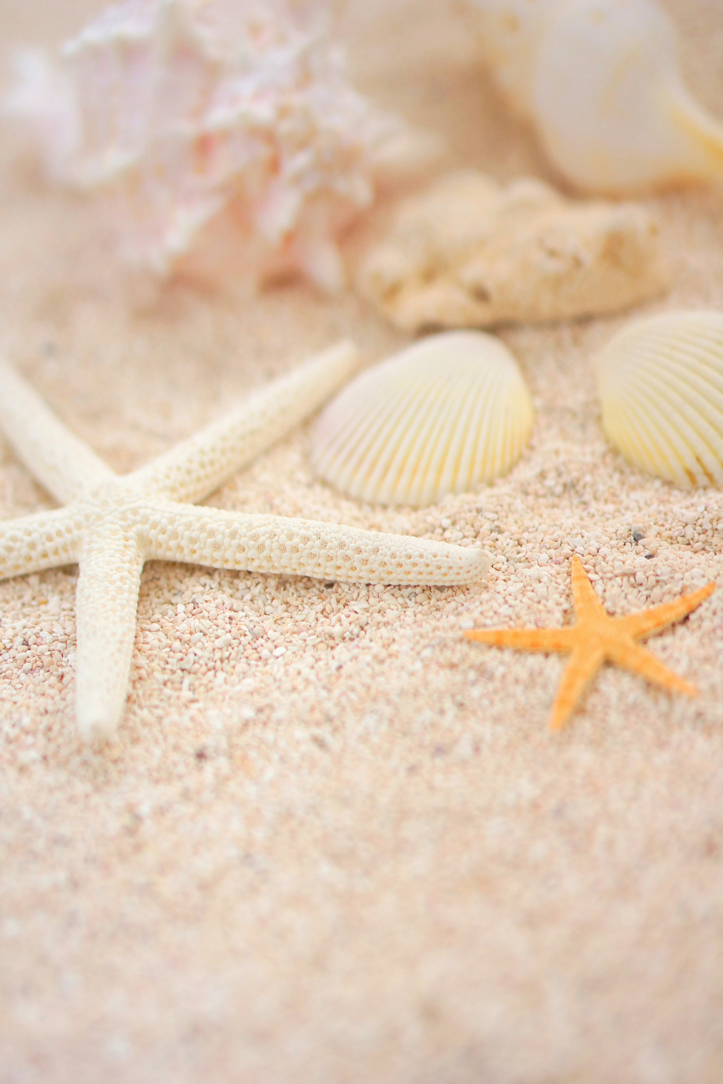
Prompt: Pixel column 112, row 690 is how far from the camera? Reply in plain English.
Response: The distance from the camera to pixel column 112, row 690 is 0.123 m.

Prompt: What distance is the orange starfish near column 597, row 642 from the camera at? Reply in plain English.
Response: The z-distance from the camera to the orange starfish near column 597, row 642 is 0.122 m.

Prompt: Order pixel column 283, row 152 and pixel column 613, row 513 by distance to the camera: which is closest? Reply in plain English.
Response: Comparing pixel column 283, row 152 with pixel column 613, row 513, the nearer to the camera is pixel column 613, row 513.

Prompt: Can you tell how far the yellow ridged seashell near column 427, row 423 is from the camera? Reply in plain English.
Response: The range from the camera to the yellow ridged seashell near column 427, row 423 is 0.152 m.

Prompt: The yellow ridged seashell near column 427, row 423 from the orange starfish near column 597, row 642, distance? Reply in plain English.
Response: The distance of the yellow ridged seashell near column 427, row 423 from the orange starfish near column 597, row 642 is about 0.047 m.

